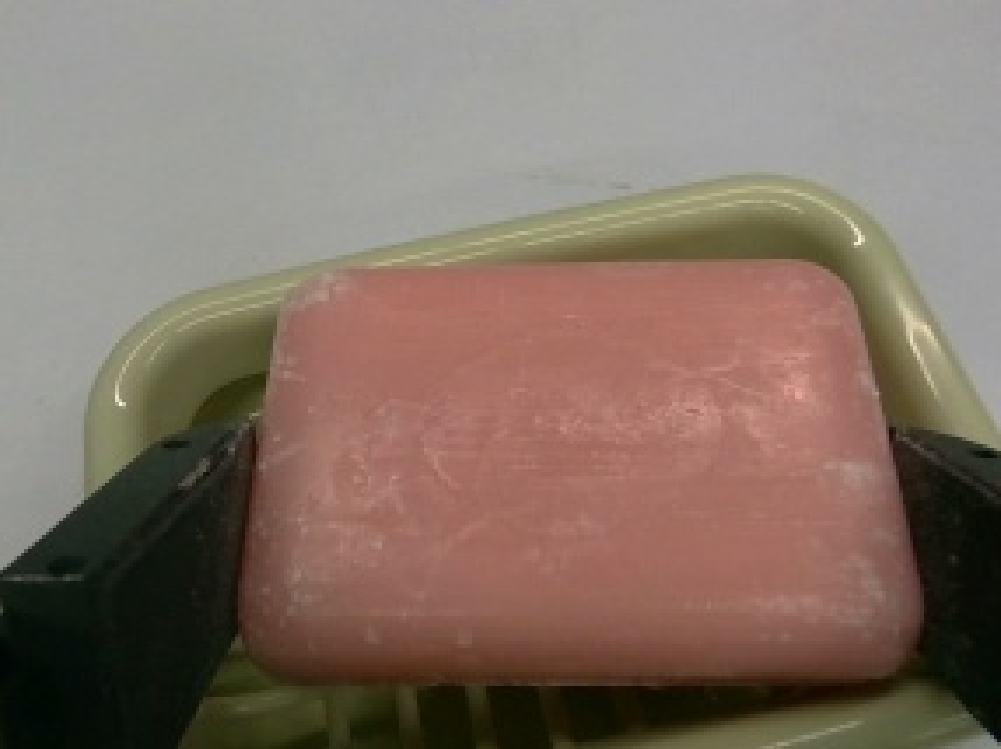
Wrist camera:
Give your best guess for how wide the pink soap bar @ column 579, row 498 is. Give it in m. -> 0.046 m
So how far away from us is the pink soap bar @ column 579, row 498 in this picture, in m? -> 0.079 m
